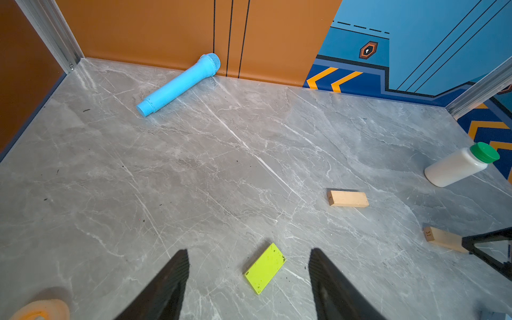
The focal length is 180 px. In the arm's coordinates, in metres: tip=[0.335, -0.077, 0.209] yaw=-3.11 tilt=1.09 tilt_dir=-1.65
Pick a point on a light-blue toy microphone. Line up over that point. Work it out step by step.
Light-blue toy microphone: pixel (207, 66)
Spot straight below the gripper: (220, 280)
Error right in the image ≈ -0.069 m
Error up in the image ≈ 0.409 m
Image right, in the arm's axes = (cos(yaw), sin(yaw)) = (cos(-3.11), sin(-3.11)) = (-1.000, -0.032)
Image up, in the arm's axes = (-sin(yaw), cos(yaw)) = (0.032, -1.000)
Move = error right · image right + error up · image up = -0.069 · (-1.000, -0.032) + 0.409 · (0.032, -1.000) = (0.082, -0.407) m
Target = tip + move = (0.335, -0.077) + (0.082, -0.407) = (0.417, -0.484) m
Distance to move = √(0.082² + (-0.407)²) = 0.415 m
Lined up before moving (within 0.02 m)? 0.415 ≥ 0.02, so no
